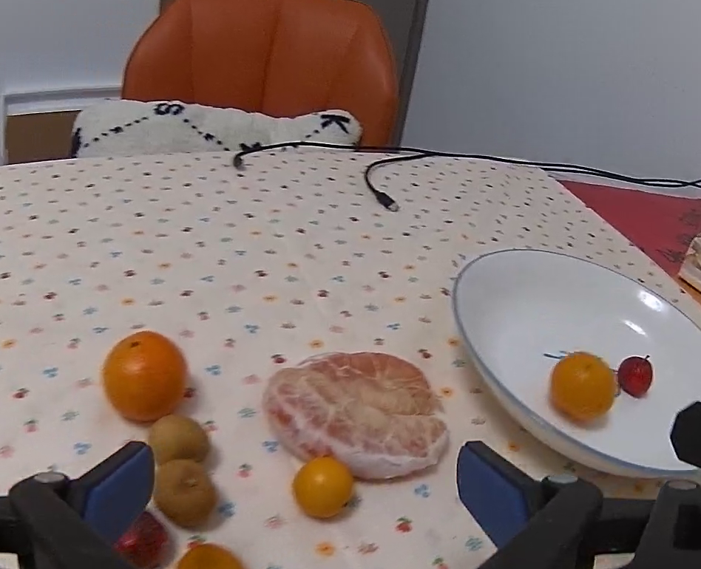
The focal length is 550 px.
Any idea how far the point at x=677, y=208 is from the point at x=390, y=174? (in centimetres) Approximately 49.2 cm
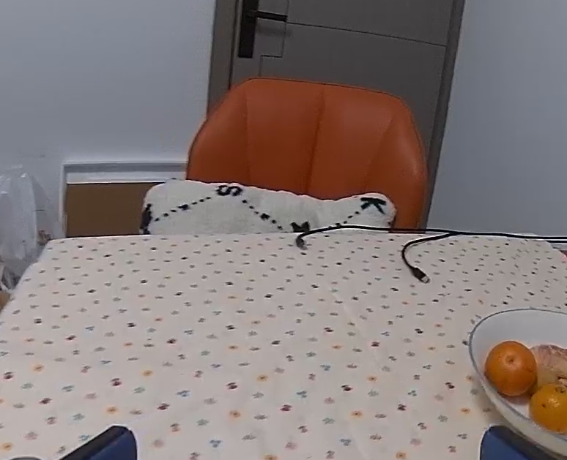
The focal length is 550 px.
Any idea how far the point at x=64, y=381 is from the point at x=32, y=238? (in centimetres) Approximately 133.1 cm
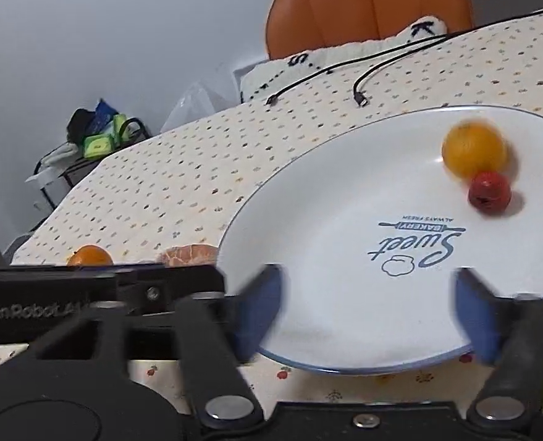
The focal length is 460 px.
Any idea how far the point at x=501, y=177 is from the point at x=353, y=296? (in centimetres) Approximately 10.3 cm
